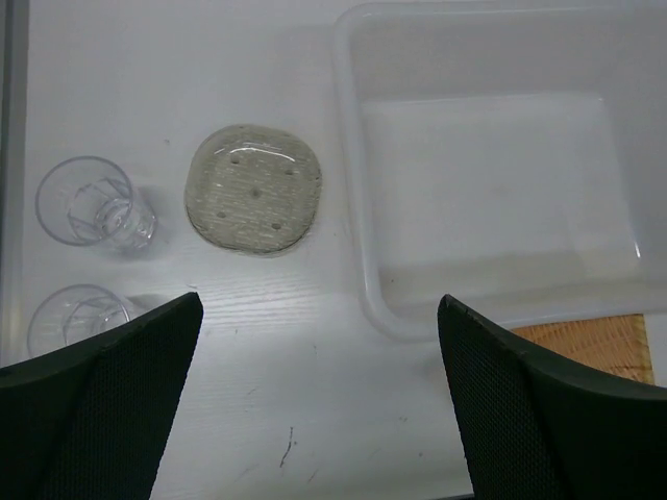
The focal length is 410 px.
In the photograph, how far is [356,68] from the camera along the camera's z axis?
41.9 centimetres

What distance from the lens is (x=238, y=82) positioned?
48.0 cm

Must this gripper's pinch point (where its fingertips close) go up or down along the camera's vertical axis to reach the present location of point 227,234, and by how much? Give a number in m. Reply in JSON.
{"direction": "up", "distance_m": 0.037}

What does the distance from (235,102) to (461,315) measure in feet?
1.421

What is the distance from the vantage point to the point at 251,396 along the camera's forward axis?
16.64 inches

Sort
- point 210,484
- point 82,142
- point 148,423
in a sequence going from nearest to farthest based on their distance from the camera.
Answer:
point 148,423, point 210,484, point 82,142

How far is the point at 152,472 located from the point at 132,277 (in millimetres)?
363

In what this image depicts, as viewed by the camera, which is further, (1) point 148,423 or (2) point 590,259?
(2) point 590,259

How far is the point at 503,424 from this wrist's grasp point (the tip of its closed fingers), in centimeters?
7.7

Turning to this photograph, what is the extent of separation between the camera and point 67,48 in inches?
18.44

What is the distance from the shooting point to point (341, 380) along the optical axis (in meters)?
0.432

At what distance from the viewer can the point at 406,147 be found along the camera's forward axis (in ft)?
1.573

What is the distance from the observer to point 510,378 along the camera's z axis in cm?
8.6

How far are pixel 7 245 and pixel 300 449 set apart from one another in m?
0.373

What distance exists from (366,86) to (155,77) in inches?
9.62

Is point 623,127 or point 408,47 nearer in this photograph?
point 408,47

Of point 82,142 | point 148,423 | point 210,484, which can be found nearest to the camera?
point 148,423

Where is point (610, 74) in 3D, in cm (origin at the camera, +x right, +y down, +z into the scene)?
(33.5, -21.8, 49.1)

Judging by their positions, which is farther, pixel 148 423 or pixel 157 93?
pixel 157 93

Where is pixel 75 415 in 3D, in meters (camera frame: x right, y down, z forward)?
(-0.049, 0.031, 0.077)

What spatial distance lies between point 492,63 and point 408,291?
11.05 inches

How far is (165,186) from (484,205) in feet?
1.190

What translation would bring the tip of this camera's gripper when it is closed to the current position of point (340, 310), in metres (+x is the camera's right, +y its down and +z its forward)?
(0.013, 0.045, 0.295)

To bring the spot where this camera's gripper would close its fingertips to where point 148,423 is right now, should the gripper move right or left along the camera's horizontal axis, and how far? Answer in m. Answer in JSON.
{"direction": "left", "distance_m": 0.042}

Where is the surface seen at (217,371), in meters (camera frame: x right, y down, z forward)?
(-0.121, 0.122, 0.424)

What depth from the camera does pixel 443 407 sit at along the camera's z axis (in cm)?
43.6

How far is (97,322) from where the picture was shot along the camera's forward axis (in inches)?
16.59
